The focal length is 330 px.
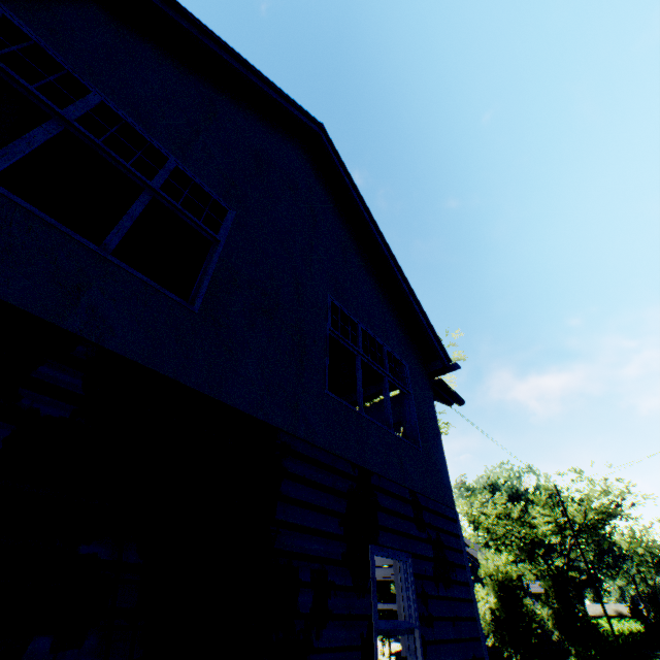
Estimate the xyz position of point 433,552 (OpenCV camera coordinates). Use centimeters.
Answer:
(165, 353, 524)

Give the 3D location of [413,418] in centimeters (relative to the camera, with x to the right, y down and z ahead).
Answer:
(172, 183, 684)

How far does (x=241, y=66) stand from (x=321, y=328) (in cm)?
504

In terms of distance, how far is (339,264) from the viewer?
708 cm

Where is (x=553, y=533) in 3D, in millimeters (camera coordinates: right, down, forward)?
(19768, 18033, 29219)

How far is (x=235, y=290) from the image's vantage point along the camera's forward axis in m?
4.17

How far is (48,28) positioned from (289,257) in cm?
370

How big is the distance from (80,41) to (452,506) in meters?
9.03

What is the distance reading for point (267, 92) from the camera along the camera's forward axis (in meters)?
6.52

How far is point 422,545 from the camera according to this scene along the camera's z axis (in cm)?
507

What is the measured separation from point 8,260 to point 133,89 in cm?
318

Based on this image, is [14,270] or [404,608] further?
[404,608]

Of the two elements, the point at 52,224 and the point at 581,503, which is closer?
the point at 52,224

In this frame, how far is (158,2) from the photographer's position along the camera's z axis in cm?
461

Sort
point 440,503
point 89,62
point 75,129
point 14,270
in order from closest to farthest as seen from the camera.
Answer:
point 14,270 → point 75,129 → point 89,62 → point 440,503

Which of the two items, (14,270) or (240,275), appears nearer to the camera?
(14,270)

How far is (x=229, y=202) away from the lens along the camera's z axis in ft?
15.9

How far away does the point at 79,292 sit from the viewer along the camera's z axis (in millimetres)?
2699

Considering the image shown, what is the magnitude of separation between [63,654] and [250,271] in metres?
3.79

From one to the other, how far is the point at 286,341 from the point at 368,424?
1.99m

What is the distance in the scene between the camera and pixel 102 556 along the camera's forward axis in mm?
2133

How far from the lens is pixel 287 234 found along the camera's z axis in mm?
5820

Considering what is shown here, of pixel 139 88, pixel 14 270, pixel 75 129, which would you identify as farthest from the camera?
pixel 139 88
